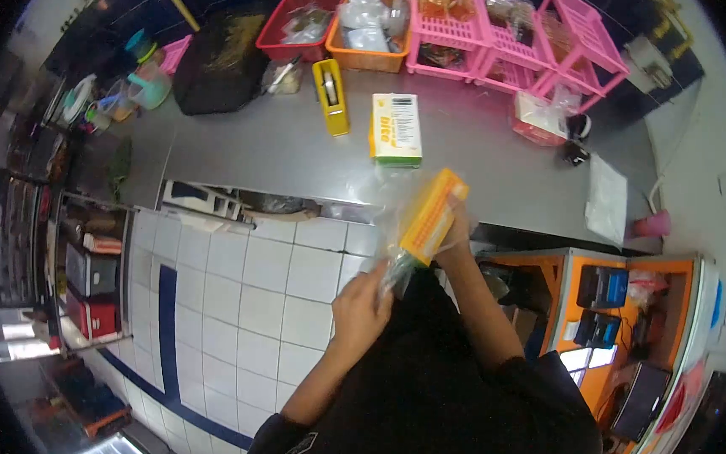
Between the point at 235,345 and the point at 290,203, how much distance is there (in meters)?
1.096

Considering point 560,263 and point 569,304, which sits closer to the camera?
point 569,304

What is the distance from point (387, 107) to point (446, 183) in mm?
259

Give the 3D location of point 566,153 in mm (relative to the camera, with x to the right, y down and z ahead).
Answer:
(621, -221, 588)

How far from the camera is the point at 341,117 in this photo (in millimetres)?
625

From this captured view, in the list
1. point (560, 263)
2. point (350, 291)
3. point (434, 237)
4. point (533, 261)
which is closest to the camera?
point (350, 291)

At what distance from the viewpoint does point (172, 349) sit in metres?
1.437

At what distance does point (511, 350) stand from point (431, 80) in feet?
2.320

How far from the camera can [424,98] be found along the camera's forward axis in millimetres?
697

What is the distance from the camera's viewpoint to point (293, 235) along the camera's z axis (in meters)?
1.463

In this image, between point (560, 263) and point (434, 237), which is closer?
point (434, 237)

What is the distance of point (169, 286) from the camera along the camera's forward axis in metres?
1.491

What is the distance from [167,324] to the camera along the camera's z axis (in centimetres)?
147.1

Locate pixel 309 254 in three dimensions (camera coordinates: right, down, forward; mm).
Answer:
(-301, 154, 1454)

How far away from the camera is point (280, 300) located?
144.1 centimetres

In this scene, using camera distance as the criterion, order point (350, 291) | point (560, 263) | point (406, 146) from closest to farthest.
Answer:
1. point (350, 291)
2. point (406, 146)
3. point (560, 263)

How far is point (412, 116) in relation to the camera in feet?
1.832

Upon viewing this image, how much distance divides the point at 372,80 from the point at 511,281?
1.037m

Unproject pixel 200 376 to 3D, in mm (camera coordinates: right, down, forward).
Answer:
(-1210, 1124, 1423)

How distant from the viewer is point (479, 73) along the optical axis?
582 mm

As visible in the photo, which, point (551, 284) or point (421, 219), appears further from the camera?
point (551, 284)

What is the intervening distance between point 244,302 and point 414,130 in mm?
1409

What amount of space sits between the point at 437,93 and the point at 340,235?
95.9 centimetres
